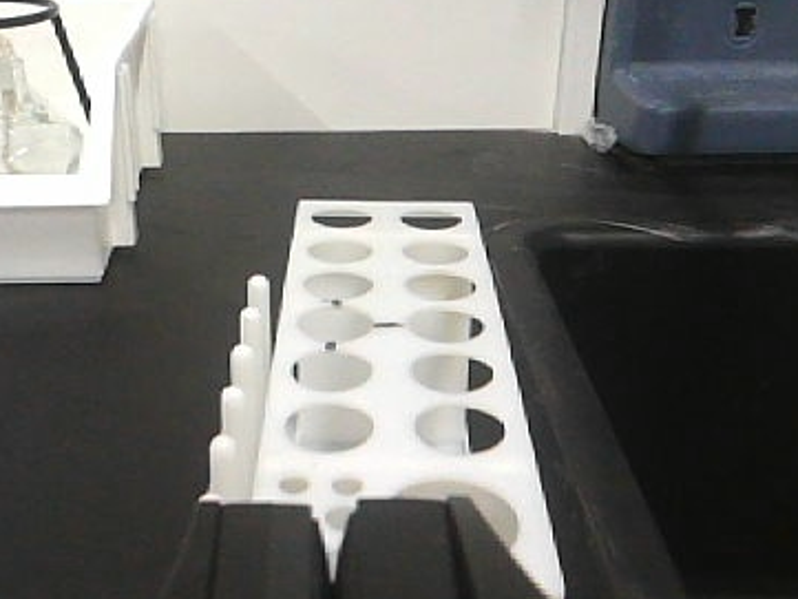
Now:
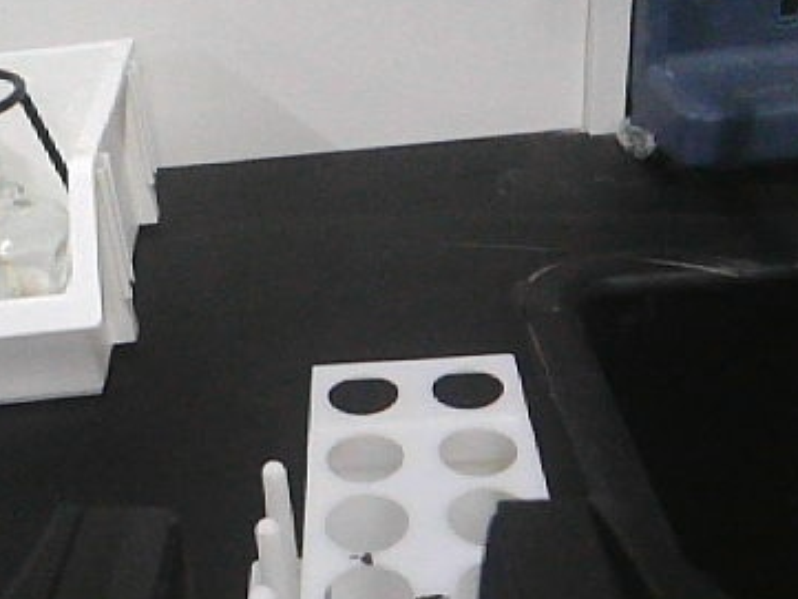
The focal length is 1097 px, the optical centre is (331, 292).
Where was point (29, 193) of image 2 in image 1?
[49, 110]
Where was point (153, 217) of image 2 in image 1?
[157, 162]
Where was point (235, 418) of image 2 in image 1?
[220, 305]
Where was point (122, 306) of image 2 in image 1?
[126, 208]
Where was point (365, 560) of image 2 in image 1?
[335, 303]
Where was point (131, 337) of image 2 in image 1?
[131, 241]
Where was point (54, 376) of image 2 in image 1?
[59, 260]
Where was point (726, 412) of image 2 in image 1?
[665, 369]
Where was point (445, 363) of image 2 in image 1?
[414, 205]
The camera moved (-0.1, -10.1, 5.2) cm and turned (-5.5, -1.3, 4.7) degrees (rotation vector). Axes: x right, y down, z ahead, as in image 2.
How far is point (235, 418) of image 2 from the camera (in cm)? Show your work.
In image 1: (220, 305)
Lens distortion: small
With the camera's turn undone = (220, 305) rotated by (5.5, 1.3, -4.7) degrees = (242, 208)
Parallax in y = 208 - 418 = -210 px
Pixels from centre = 208 - 292 = -84 px
Depth = (focal length · move down - pixels from centre · move ahead) / parallax = (1097 · (-10.1) - (-84) · 5.2) / (-210) = (-11079.7 - (-436.8)) / (-210) = -10642.9 / (-210) = 50.7 cm
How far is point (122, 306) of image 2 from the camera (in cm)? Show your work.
In image 1: (126, 208)
Lens distortion: small
With the camera's turn undone = (126, 208) rotated by (5.5, 1.3, -4.7) degrees = (139, 118)
Parallax in y = 118 - 306 = -188 px
Pixels from centre = 118 - 292 = -174 px
Depth = (focal length · move down - pixels from centre · move ahead) / parallax = (1097 · (-10.1) - (-174) · 5.2) / (-188) = (-11079.7 - (-904.8)) / (-188) = -10174.9 / (-188) = 54.1 cm
